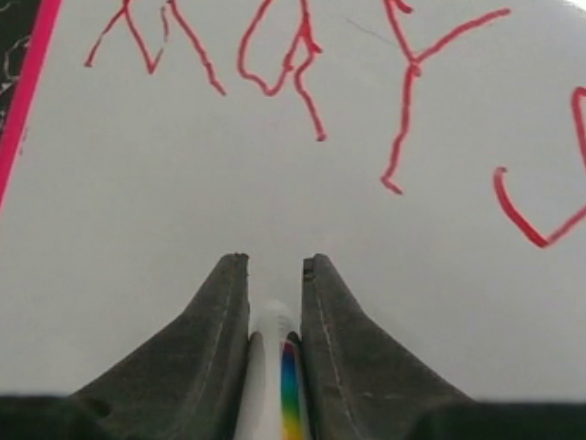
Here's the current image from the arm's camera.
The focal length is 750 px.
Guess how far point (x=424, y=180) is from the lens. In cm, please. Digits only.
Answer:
20.2
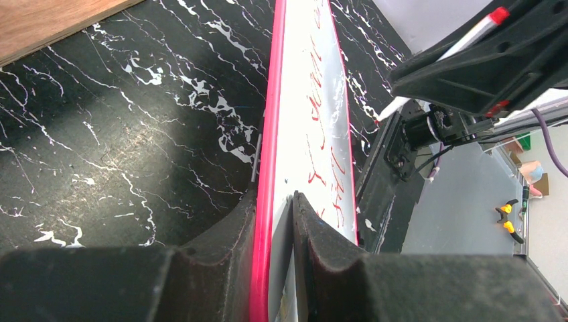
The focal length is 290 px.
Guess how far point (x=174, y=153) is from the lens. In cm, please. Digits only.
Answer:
32.2
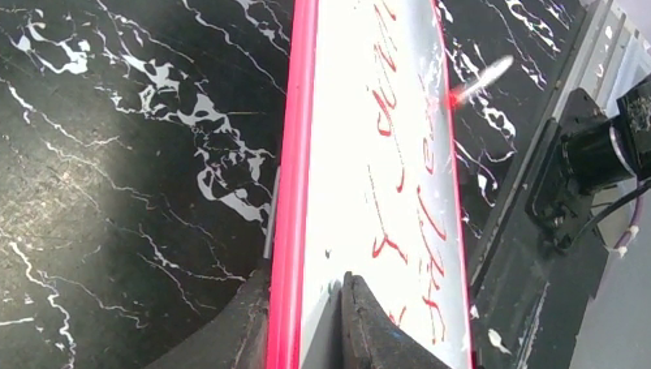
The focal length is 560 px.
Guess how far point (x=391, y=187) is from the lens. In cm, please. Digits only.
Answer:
22.0
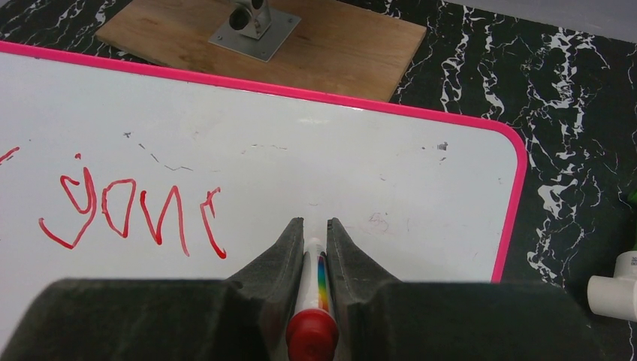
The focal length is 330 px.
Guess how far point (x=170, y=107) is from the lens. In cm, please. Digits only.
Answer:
18.4
